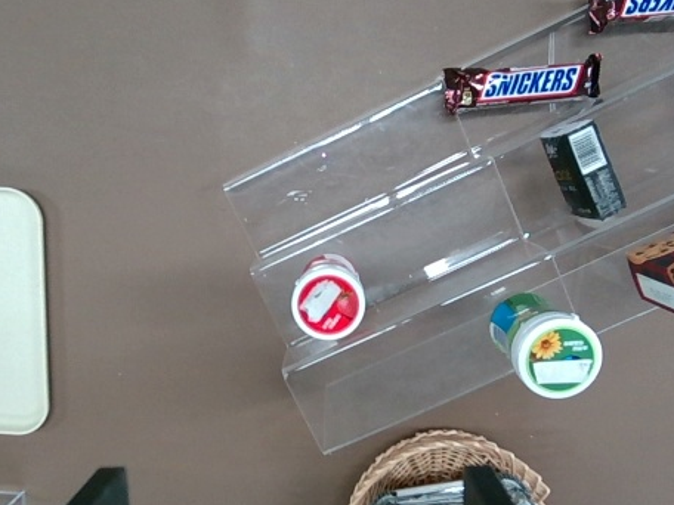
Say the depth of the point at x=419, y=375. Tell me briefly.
55.7 centimeters.
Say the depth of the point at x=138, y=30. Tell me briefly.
55.3 centimeters.
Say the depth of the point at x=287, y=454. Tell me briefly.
61.2 centimeters.
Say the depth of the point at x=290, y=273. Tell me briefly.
56.8 centimeters.
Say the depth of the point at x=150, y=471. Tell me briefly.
61.8 centimeters.
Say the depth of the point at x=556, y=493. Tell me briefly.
61.3 centimeters.
